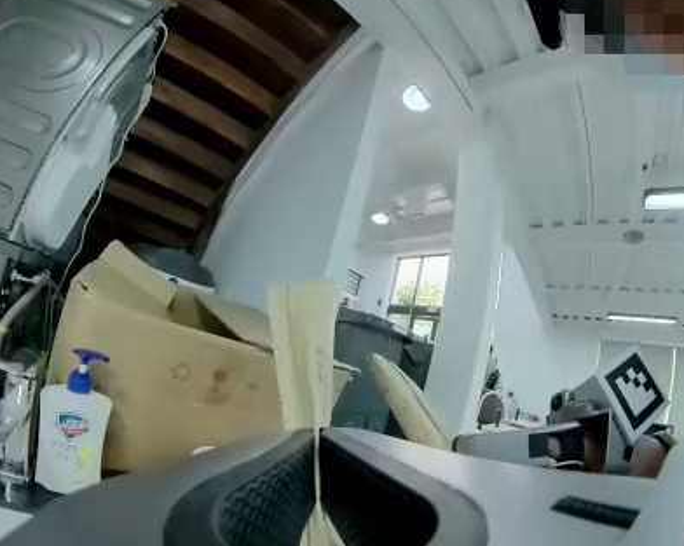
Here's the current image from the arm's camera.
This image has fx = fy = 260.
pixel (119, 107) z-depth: 61.6 cm
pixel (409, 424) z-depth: 21.2 cm
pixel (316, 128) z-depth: 136.8 cm
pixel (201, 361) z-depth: 34.7 cm
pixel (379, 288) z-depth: 606.1 cm
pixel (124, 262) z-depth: 62.9 cm
